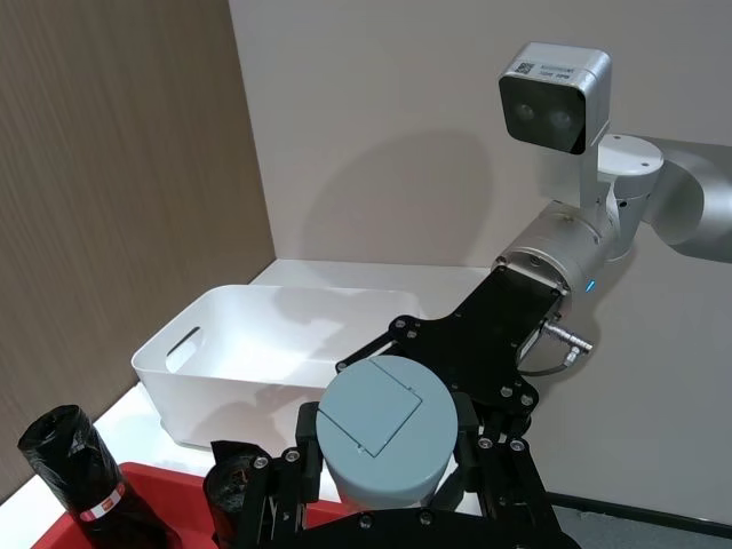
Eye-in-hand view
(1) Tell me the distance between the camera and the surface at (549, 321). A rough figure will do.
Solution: About 262 millimeters
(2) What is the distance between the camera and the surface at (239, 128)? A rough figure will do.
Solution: About 830 millimeters
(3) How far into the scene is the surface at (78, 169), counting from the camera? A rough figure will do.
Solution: About 533 millimeters
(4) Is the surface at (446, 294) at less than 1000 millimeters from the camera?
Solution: Yep
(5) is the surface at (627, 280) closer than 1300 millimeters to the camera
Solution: Yep
